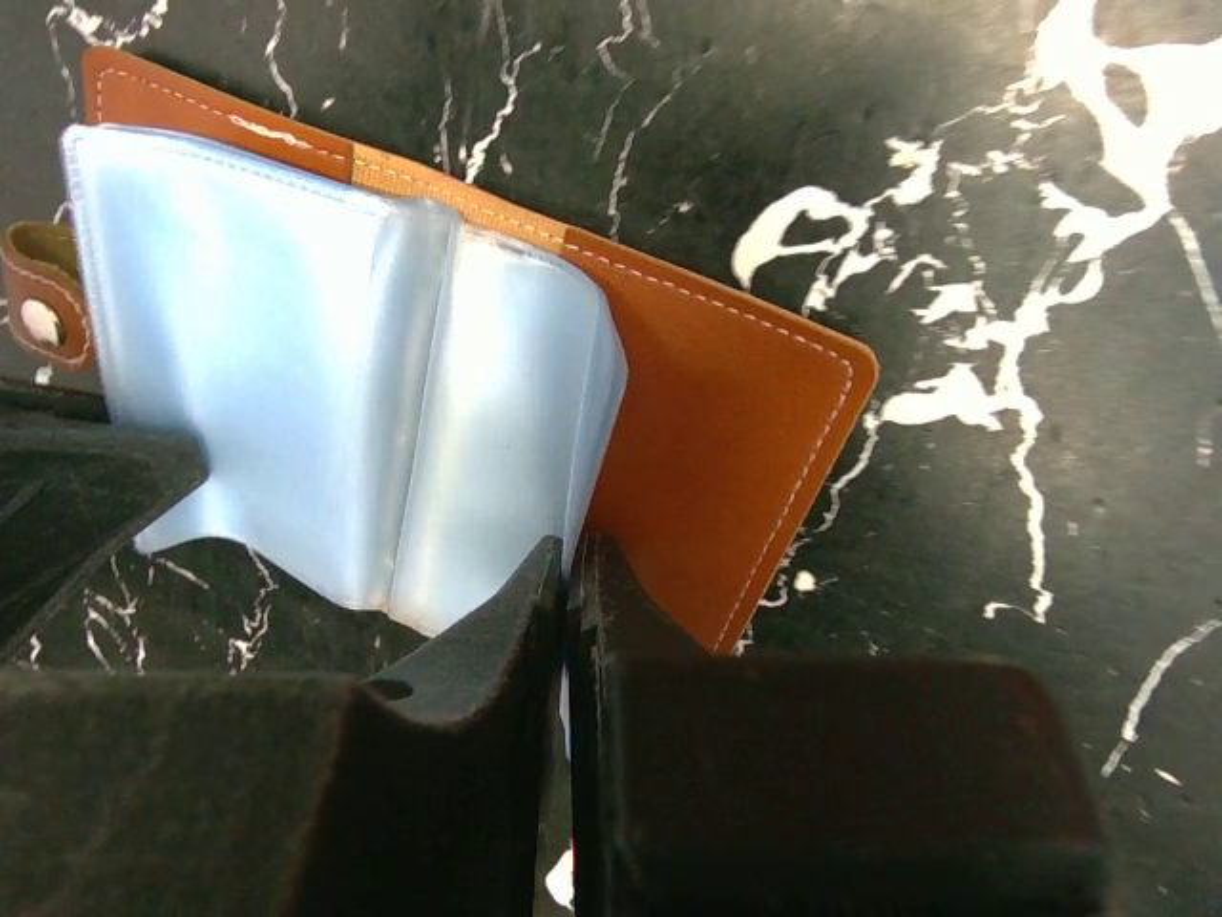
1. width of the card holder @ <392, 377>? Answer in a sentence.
In reality, the card holder @ <392, 377> is 4.0in wide.
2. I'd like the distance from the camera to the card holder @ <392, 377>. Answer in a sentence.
In this image, the depth of the card holder @ <392, 377> is roughly 5.6in.
